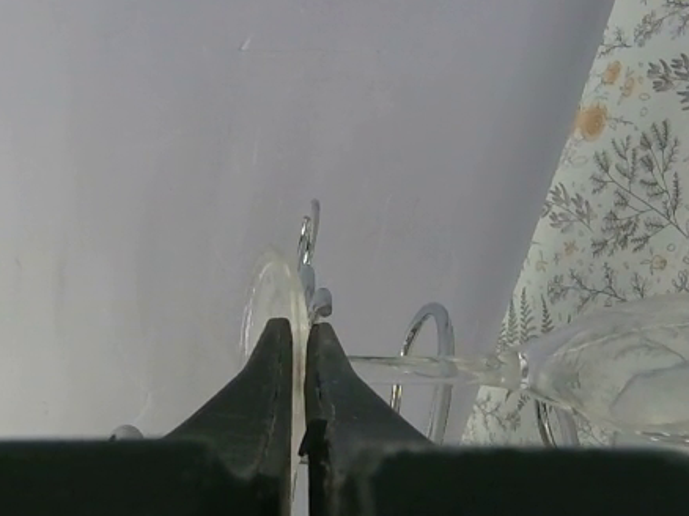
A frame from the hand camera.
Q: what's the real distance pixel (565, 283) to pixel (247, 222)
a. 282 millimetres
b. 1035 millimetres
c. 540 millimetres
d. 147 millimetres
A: a. 282 millimetres
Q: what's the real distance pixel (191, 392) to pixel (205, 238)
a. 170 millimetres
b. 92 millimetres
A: a. 170 millimetres
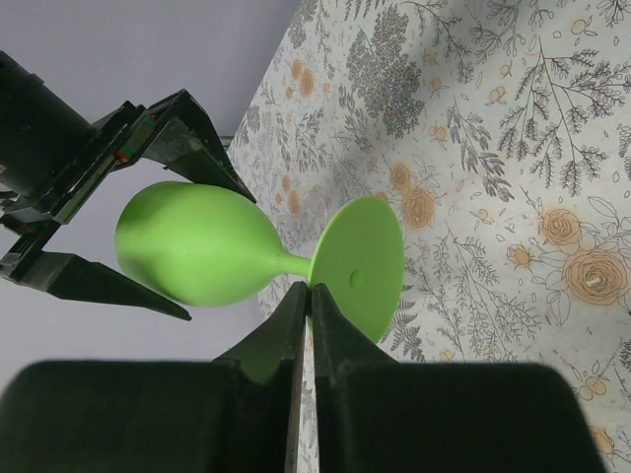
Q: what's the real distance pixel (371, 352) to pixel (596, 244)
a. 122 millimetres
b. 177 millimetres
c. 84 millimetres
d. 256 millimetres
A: d. 256 millimetres
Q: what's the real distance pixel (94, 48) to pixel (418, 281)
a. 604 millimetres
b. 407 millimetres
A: a. 604 millimetres
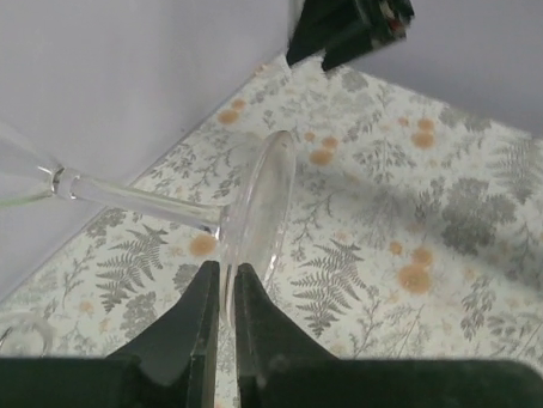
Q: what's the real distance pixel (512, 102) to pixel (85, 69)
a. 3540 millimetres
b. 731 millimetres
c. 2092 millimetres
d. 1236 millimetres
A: b. 731 millimetres
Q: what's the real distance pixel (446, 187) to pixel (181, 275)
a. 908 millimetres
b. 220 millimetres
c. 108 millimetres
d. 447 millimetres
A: d. 447 millimetres
